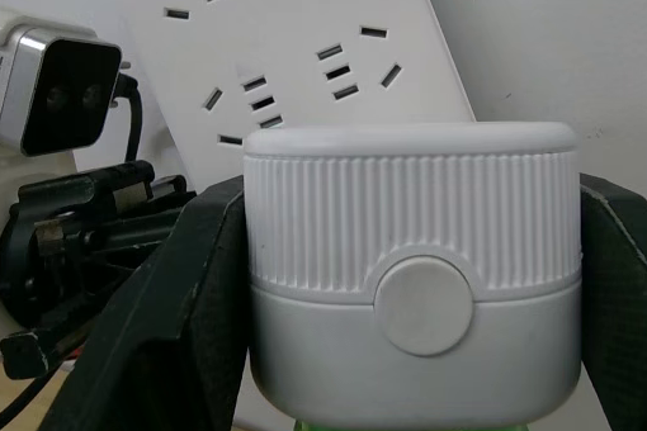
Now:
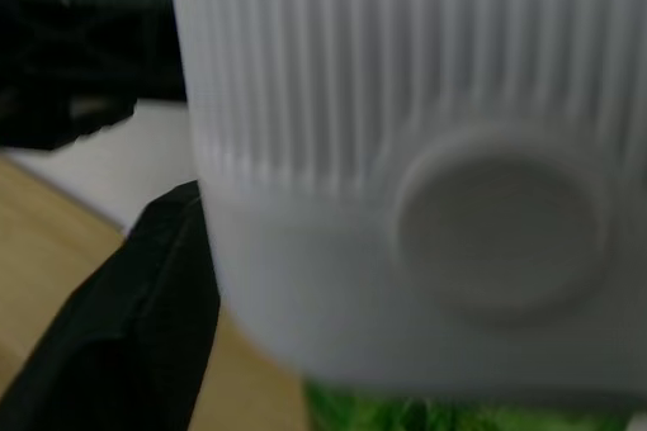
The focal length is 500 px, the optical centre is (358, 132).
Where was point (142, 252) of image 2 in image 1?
on the gripper
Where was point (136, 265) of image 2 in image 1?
on the gripper
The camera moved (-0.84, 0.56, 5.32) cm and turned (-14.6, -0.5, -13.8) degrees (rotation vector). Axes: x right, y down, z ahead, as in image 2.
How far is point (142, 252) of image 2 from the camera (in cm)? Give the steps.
In image 1: it moves with the camera, so can't triangulate
Depth by eye: about 6.7 cm
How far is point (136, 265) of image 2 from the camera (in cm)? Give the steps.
In image 1: it moves with the camera, so can't triangulate
Depth by eye: about 6.5 cm
